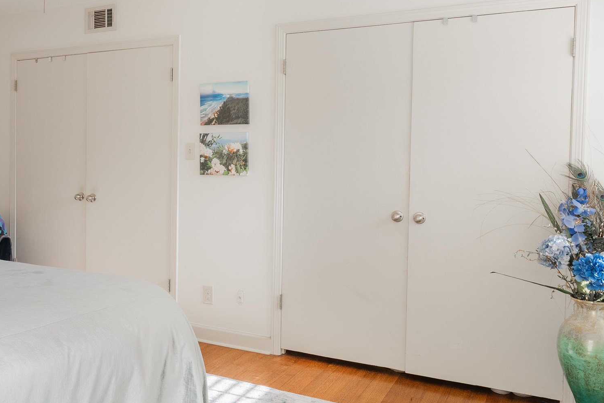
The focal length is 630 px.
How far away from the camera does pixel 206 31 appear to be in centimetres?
407

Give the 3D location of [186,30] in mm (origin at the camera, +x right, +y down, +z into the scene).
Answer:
(-774, -1143, 4111)

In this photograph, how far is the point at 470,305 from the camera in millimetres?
3613

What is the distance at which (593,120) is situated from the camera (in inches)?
131

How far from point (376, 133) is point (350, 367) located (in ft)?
4.51

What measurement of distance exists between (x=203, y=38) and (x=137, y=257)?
1589 mm

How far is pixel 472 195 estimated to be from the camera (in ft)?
11.7

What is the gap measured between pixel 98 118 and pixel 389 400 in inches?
106

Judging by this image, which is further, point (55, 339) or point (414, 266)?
point (414, 266)

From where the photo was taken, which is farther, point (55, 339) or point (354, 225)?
point (354, 225)

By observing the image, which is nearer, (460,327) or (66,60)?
(460,327)

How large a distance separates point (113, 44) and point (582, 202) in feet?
9.92

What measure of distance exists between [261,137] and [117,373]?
2.33 meters

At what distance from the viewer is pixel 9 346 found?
157 cm

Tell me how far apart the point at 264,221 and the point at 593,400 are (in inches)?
74.3

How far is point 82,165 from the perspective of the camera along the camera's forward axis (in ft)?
14.8

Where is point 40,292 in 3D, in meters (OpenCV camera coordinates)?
(-0.91, 0.32, 2.07)

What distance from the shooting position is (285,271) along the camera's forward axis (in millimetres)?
3978

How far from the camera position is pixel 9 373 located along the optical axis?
1487mm

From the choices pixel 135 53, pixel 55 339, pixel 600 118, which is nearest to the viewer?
pixel 55 339

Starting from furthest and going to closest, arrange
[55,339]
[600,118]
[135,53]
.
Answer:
[135,53] > [600,118] > [55,339]

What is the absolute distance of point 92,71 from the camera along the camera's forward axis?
4.38 metres

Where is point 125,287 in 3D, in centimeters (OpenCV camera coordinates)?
(-65, 32, 226)
